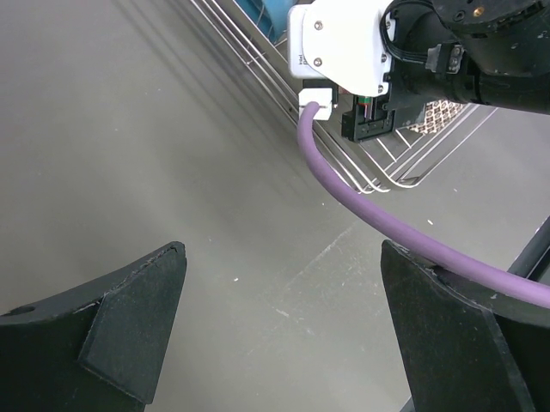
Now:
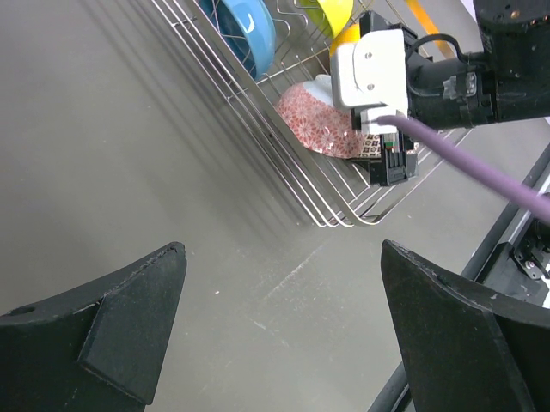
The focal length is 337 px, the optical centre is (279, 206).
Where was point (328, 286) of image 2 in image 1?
[359, 270]
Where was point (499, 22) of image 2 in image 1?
moved
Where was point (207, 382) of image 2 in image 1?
[228, 370]
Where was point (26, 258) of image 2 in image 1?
[46, 249]
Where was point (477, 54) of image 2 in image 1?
moved
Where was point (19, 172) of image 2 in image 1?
[35, 165]
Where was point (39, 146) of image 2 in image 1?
[53, 137]
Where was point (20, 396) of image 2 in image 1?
on the gripper
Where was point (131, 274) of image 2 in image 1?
on the gripper
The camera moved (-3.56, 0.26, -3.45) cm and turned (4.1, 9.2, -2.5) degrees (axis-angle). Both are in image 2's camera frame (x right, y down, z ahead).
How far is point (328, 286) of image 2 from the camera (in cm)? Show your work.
In image 1: (359, 270)
Lens distortion: small
With the camera's turn undone = (359, 270) rotated by (-4.1, -9.2, 2.5) degrees = (301, 296)
Disparity in x = 301 - 328 = -27 px
Pixels from centre = 301 - 279 = 22 px
Depth = (focal length * move right - pixels from centre * move ahead) / disparity = (337 * (-3.56) - 22 * (-3.45)) / (-27) = (-1199.72 - (-75.9)) / (-27) = -1123.82 / (-27) = 41.6 cm
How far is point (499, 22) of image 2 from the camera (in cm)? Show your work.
In image 1: it moved, so can't triangulate
Depth: about 18.5 cm
